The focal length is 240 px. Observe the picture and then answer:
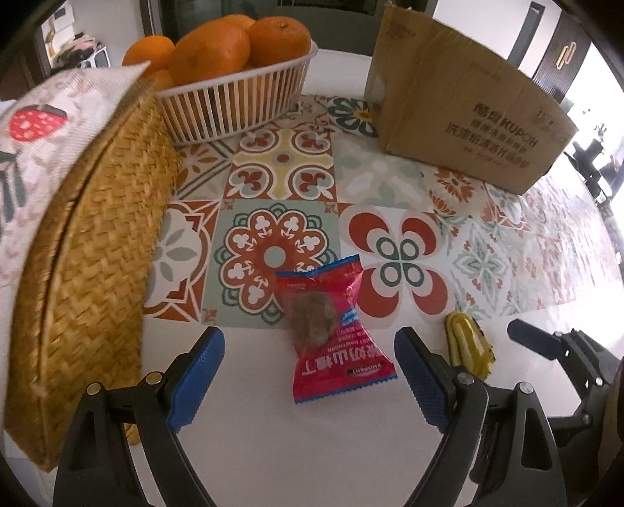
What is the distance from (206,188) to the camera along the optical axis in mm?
183

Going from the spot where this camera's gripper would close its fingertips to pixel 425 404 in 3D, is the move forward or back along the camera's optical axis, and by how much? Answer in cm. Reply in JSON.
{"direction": "back", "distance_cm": 5.7}

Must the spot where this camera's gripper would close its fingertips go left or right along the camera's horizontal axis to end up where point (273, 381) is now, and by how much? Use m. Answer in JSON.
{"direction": "left", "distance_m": 0.021}

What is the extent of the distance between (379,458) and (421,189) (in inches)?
8.93

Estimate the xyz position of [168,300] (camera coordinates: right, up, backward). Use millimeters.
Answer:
(-96, -24, -143)

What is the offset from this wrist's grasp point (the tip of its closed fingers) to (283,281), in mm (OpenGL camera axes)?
(-15, 25, -16)

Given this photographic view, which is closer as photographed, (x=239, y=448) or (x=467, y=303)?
(x=239, y=448)

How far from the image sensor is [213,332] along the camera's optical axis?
10.4 cm

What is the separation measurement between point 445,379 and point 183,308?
0.500ft

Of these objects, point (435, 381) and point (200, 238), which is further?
point (200, 238)

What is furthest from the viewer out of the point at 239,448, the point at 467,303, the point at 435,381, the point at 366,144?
the point at 366,144

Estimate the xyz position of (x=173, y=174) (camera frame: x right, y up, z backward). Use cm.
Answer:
(-11.8, 7.8, -17.4)

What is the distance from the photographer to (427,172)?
0.710 ft

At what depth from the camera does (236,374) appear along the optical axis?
0.130 m

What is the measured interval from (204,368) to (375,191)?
0.183m

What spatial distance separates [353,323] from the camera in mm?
120

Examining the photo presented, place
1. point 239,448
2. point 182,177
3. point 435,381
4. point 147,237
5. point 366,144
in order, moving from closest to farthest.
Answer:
point 435,381
point 239,448
point 147,237
point 182,177
point 366,144

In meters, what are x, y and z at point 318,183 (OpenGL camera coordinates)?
(0.008, 0.068, -0.193)

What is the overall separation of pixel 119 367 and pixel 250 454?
9.3 cm

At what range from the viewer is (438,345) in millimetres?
146

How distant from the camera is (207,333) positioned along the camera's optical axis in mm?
102

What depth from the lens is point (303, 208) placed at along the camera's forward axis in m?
0.181

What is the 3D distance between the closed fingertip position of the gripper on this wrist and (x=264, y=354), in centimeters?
3.3

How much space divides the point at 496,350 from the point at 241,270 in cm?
21.5

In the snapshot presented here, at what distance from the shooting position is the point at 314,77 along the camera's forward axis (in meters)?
0.293

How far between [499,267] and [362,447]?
198 mm

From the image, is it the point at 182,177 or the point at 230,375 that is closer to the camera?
the point at 230,375
